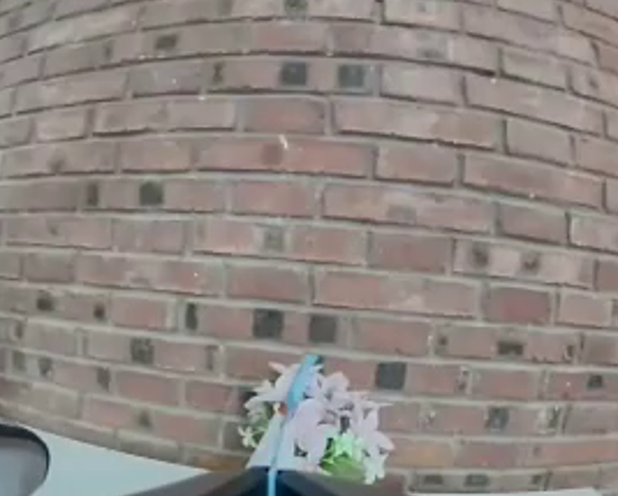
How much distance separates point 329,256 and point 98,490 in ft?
1.470

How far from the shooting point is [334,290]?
0.462m

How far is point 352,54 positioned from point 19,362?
0.730m

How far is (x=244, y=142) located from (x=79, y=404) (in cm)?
49.1

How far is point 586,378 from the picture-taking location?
44.8 cm

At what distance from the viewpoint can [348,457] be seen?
0.297m

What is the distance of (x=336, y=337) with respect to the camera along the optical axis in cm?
46.0

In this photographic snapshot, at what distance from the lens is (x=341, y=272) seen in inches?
18.18

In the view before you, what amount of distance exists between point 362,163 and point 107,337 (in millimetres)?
448

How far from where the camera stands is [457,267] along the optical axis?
0.458 m

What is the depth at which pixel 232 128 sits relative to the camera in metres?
0.470

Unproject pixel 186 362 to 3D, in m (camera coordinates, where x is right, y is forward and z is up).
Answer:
(-0.177, 0.464, -0.163)

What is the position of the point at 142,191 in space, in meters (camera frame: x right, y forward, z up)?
(-0.237, 0.471, 0.087)

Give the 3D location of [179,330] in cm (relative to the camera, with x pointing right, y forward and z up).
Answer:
(-18.5, 46.5, -11.5)

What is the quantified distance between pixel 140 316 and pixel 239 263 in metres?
0.171

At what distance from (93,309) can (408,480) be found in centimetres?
55.2

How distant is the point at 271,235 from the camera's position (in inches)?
18.32

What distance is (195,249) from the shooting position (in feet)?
1.532
